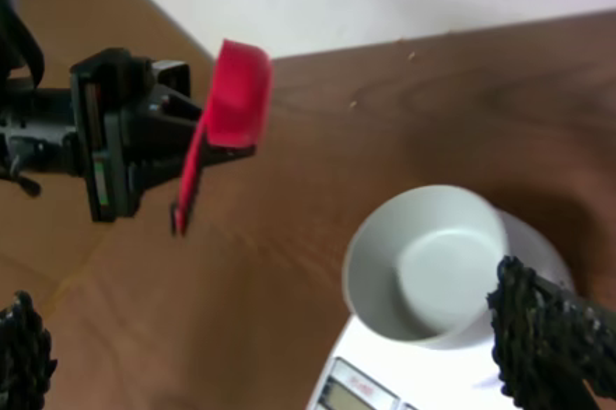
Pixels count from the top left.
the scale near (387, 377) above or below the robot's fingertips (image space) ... Below.
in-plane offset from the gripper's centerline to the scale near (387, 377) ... Right by 4.0 inches, then down by 8.8 inches.
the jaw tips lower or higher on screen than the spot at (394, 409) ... Higher.
